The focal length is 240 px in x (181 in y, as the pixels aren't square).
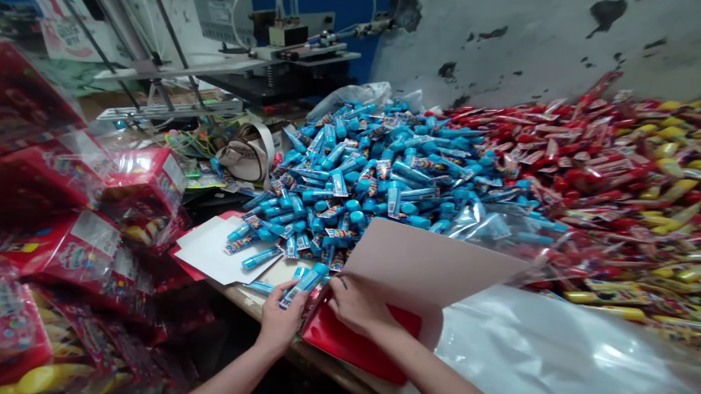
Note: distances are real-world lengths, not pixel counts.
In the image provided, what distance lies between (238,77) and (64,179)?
80.1cm

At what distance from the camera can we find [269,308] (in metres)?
0.311

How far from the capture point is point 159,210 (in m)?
0.386

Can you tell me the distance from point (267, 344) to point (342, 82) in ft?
3.615

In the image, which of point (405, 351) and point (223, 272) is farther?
point (223, 272)

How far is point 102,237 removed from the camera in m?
0.296

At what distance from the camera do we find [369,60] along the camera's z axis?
1.048 meters

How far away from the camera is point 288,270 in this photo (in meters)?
0.504

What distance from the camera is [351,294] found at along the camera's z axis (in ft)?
1.200

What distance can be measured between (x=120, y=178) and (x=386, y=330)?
1.782ft

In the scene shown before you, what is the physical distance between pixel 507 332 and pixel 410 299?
8.02 inches

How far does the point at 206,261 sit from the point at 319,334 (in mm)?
302

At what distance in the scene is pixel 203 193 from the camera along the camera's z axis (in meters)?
0.562

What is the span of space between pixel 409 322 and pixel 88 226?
0.590m

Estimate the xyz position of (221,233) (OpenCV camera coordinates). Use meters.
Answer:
(-0.313, 0.115, 0.521)

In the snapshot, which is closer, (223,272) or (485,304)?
(223,272)

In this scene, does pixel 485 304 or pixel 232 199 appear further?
pixel 232 199

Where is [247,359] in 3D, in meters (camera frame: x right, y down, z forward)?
(-0.124, 0.272, 0.242)

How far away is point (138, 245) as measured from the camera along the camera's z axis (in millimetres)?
409

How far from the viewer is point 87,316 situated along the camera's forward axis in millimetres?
218

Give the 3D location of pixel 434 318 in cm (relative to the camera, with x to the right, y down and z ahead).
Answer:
(13.6, 26.5, 40.1)

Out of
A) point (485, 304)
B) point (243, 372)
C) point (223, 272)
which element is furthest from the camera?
point (485, 304)

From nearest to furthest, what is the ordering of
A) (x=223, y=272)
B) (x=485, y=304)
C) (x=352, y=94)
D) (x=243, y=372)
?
(x=243, y=372)
(x=223, y=272)
(x=485, y=304)
(x=352, y=94)
